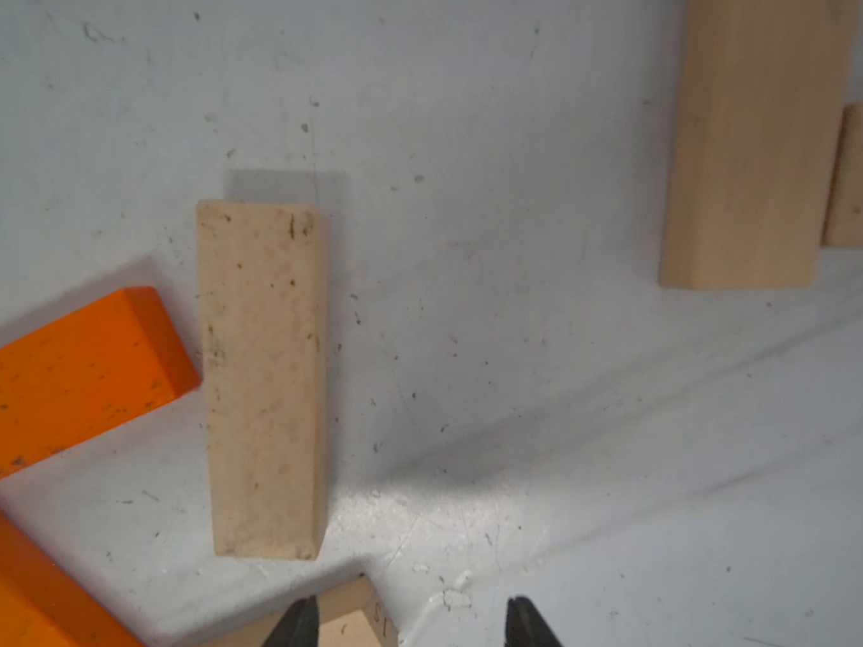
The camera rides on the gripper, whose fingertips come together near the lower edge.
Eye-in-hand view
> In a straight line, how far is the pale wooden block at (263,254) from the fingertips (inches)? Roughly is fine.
around 3 in
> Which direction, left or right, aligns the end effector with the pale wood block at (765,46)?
right
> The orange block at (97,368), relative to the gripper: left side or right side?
left
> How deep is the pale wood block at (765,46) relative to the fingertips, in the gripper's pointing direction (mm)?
around 50 mm
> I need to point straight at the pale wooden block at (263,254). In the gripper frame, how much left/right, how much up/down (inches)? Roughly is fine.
left 1 in, then up 3 in
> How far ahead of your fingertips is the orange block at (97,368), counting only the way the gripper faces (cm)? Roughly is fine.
around 4 cm
